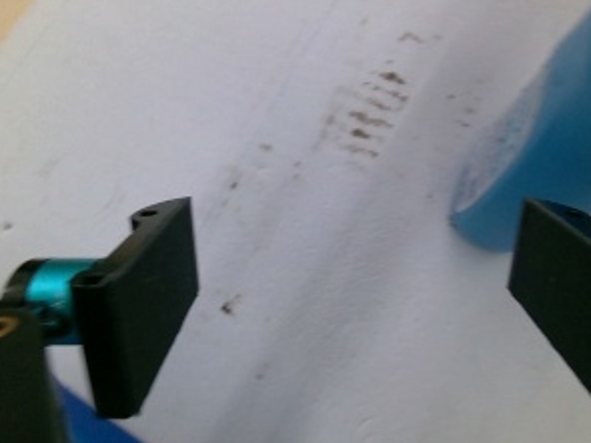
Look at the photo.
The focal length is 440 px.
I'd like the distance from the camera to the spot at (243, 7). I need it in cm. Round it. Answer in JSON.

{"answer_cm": 31}

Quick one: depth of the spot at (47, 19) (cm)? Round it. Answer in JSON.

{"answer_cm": 32}

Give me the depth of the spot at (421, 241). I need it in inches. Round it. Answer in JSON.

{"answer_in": 10}

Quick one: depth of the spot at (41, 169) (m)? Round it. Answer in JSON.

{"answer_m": 0.30}

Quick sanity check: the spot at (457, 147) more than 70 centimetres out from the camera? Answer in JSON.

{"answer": false}

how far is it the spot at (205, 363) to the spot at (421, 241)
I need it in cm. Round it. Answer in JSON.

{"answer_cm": 15}

